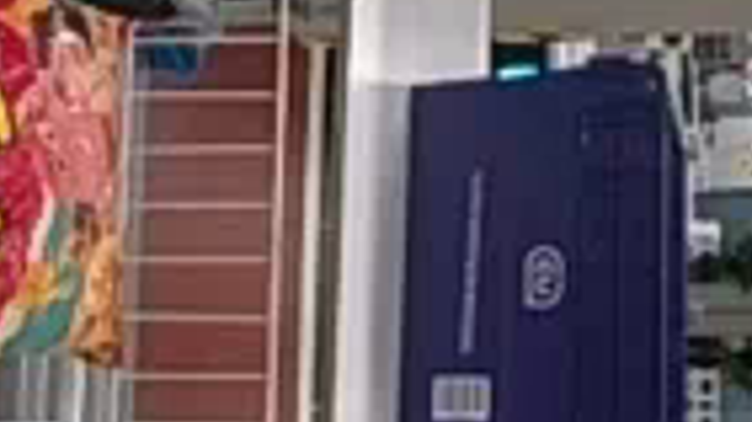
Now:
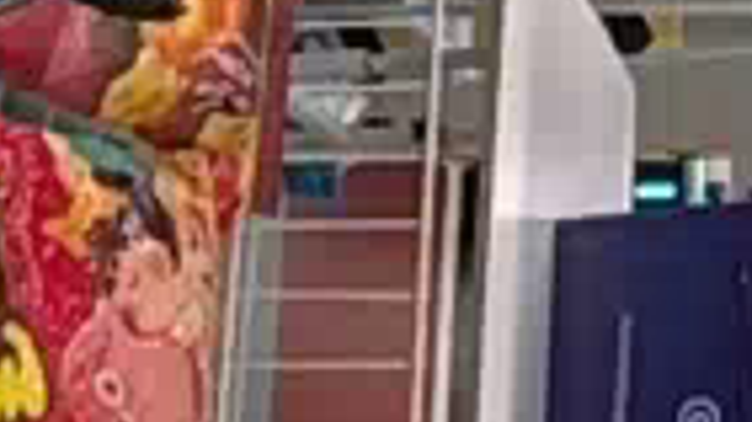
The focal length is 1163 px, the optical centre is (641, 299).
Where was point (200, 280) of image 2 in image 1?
[107, 69]
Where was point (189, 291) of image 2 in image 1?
[100, 76]
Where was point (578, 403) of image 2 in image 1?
[434, 253]
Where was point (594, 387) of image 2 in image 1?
[448, 238]
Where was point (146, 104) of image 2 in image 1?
out of view
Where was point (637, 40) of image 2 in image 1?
out of view
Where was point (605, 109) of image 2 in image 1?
out of view
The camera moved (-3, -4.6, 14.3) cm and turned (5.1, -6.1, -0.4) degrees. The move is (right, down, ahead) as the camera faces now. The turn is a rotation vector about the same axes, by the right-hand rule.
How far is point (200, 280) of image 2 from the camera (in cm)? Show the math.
Same point in image 1: (107, 69)
Lens distortion: small
With the camera's turn undone = (107, 69) rotated by (-5.1, 6.1, 0.4) degrees = (258, 179)
Shift in y = 179 − 280 = -101 px
Pixels from centre = 179 − 299 = -120 px
Depth = (focal length × move down − pixels from centre × move ahead) ÷ shift = (1163 × (-4.6) − (-120) × 14.3) ÷ (-101) = (-5349.8 − (-1716)) ÷ (-101) = -3633.8 ÷ (-101) = 36.0 cm
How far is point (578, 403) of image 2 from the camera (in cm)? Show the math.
Same point in image 1: (434, 253)
Lens distortion: small
With the camera's turn undone = (434, 253) rotated by (-5.1, 6.1, 0.4) degrees = (560, 356)
Shift in y = 356 − 403 = -47 px
Pixels from centre = 356 − 299 = 57 px
Depth = (focal length × move down − pixels from centre × move ahead) ÷ shift = (1163 × (-4.6) − 57 × 14.3) ÷ (-47) = (-5349.8 − 815.1) ÷ (-47) = -6164.9 ÷ (-47) = 131.2 cm
